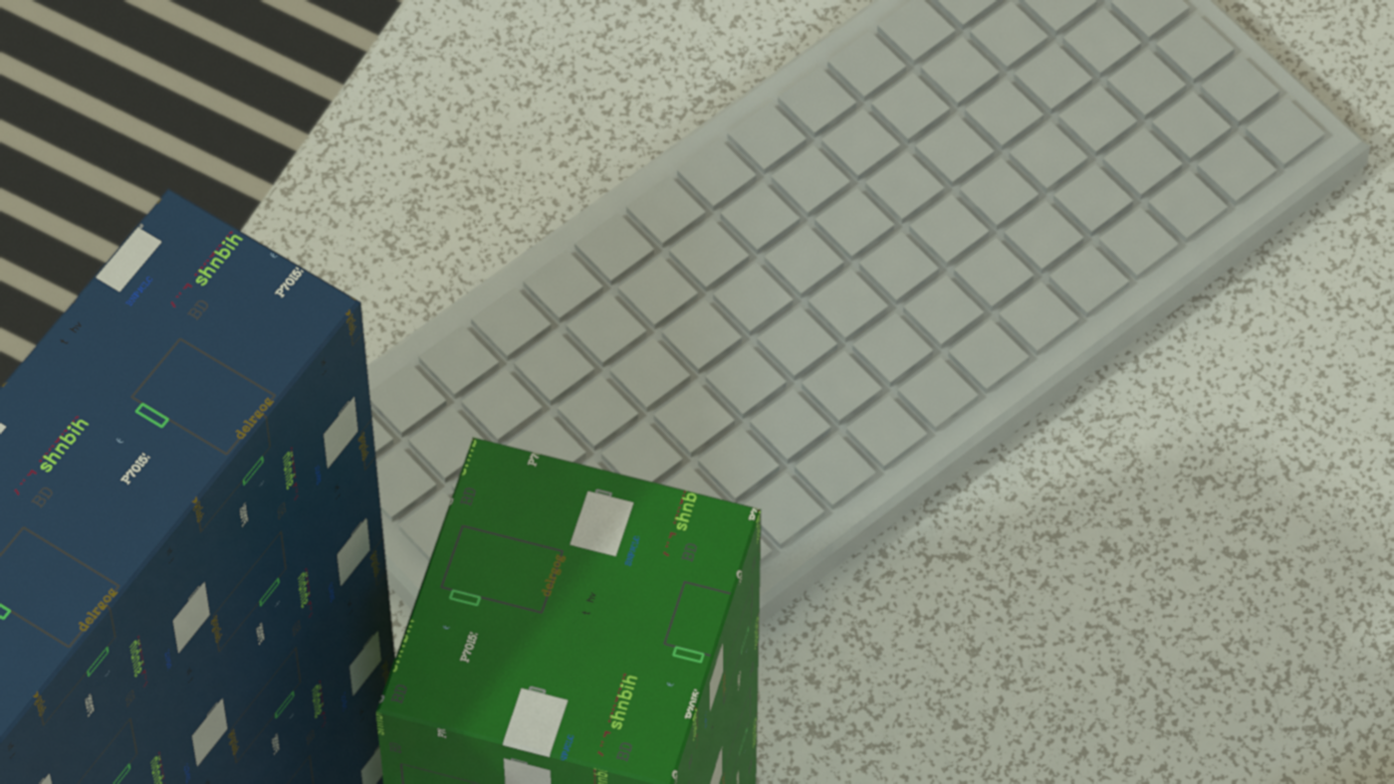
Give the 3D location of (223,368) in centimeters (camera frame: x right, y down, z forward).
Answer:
(-10.7, -0.5, 133.9)

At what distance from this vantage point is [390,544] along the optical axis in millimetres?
1636

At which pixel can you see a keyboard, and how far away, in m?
(867,268), 1.676 m

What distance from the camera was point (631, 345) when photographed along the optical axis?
1.67 m

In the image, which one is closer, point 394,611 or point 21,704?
point 21,704

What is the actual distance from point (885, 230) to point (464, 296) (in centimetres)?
12.1

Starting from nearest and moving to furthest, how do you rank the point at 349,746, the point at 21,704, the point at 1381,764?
1. the point at 21,704
2. the point at 349,746
3. the point at 1381,764

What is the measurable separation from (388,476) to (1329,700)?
266 millimetres

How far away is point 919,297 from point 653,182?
8.5 cm

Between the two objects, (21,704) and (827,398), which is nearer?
(21,704)

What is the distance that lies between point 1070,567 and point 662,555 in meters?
0.26

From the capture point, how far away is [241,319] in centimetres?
134.5

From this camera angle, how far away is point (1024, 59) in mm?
1715

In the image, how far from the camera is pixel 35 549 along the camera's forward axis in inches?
51.80

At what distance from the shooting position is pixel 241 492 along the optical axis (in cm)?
134.4

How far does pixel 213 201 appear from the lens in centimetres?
269.5

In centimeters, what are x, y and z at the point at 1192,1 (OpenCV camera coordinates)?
(14.4, -11.4, 172.5)

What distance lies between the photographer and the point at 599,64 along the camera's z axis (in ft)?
5.68
